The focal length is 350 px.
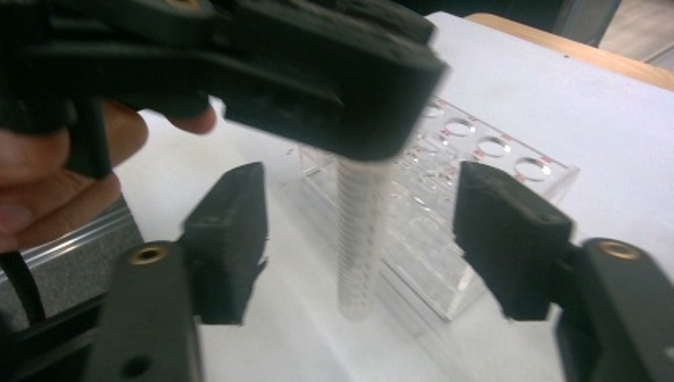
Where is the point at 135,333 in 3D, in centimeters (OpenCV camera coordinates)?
(-3.5, 2.5, 6.0)

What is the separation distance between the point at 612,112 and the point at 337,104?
393mm

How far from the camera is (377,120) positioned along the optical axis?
5.7 centimetres

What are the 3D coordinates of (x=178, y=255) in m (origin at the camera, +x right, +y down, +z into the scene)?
(-0.036, 0.015, 0.079)

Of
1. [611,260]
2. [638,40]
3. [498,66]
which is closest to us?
[611,260]

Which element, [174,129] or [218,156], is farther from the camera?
[174,129]

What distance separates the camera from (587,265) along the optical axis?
7.8 cm

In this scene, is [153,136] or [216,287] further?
[153,136]

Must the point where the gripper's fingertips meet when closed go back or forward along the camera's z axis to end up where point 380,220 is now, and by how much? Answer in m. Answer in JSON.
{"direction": "back", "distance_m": 0.021}

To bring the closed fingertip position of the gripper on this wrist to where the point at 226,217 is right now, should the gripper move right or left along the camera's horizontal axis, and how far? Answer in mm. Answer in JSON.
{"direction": "left", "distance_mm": 36}

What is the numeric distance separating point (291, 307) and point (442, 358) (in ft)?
0.288

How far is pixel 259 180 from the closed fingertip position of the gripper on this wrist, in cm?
3.5

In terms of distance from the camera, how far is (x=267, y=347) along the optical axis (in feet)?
0.617

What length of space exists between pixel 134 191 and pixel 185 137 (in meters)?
0.073

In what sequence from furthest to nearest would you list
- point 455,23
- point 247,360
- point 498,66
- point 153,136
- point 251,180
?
point 455,23, point 498,66, point 153,136, point 247,360, point 251,180

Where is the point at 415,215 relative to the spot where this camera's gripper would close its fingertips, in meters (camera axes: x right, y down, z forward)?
(0.032, 0.006, 0.068)

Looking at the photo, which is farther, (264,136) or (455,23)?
(455,23)

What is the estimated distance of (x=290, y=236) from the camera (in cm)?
24.1

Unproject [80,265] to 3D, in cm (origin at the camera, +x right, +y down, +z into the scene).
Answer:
(-76.8, 22.2, 102.7)

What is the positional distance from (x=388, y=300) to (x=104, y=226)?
48.06 inches

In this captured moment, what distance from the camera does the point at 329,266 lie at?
0.733ft

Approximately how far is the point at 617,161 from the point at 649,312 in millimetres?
288

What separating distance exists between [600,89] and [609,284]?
39.2cm

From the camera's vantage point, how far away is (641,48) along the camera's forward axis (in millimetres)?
1997

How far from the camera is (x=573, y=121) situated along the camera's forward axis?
0.326 metres

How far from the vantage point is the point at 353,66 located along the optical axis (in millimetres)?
52

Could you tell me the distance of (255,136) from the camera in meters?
0.324
